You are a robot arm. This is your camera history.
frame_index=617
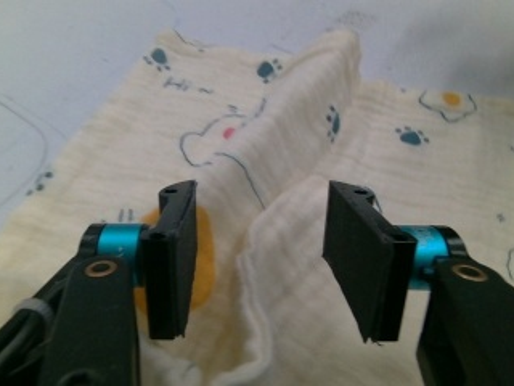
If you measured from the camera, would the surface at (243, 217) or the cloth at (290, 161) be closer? The surface at (243, 217).
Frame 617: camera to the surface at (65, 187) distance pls About 14.9cm.
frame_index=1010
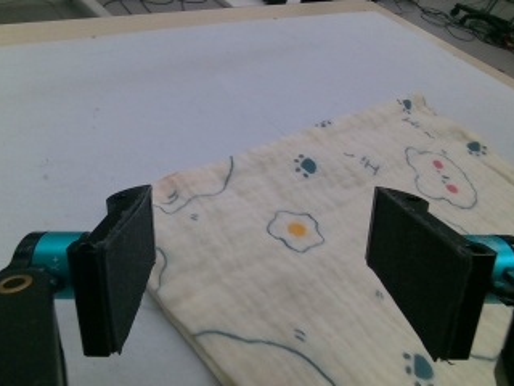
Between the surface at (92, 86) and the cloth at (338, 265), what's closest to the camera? The cloth at (338, 265).
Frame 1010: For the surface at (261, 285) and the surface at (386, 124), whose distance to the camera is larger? The surface at (386, 124).
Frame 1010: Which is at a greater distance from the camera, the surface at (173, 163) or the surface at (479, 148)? The surface at (479, 148).
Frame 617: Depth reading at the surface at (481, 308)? About 6.1cm.
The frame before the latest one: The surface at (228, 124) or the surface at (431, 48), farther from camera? The surface at (431, 48).
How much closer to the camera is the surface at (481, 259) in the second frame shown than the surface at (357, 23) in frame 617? 17.8cm.
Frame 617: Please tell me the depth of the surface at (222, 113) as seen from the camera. About 18.4cm.
